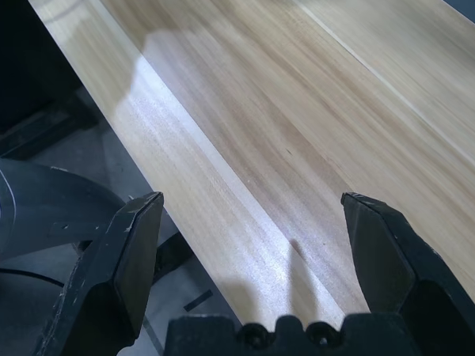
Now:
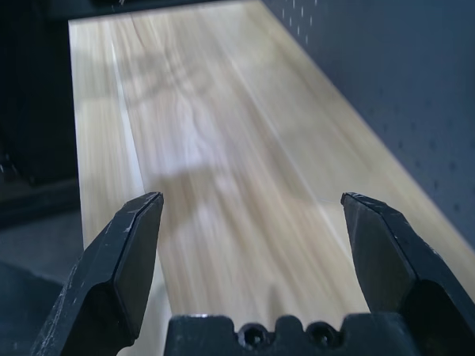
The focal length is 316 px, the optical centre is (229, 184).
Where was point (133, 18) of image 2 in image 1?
out of view
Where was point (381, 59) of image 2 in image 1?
out of view
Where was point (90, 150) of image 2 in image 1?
[60, 19]
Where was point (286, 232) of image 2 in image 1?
[278, 36]
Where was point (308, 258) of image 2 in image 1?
[304, 50]
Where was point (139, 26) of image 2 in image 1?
out of view
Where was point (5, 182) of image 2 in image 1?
out of view
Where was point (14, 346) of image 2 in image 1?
[67, 226]
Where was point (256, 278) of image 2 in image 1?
[263, 78]
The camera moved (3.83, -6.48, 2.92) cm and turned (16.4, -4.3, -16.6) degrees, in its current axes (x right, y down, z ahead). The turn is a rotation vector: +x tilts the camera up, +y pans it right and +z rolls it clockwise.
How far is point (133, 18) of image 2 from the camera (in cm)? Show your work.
Same point in image 1: out of view, so can't triangulate
Estimated depth ~ 45.3 cm
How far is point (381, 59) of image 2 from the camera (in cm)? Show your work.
Same point in image 1: out of view, so can't triangulate
Estimated depth ~ 28.3 cm
